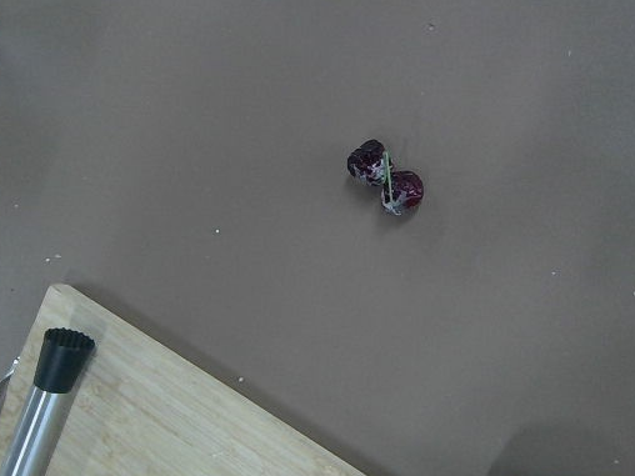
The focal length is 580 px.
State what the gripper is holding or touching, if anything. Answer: No gripper can be seen in the photo, and nothing appears to be held.
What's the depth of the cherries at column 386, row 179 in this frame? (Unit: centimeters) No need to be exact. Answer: 33
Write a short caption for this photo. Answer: Dark red fruits near a wooden board
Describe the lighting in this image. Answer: Dim, with soft shadows
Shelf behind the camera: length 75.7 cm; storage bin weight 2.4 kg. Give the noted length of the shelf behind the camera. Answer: 75.7 cm
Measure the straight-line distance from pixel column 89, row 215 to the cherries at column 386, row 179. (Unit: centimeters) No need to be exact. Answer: 24
